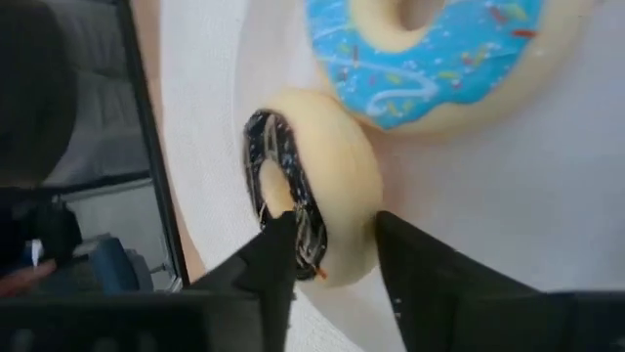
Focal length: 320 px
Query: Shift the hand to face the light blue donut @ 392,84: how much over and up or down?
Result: 1.2cm right and 4.9cm up
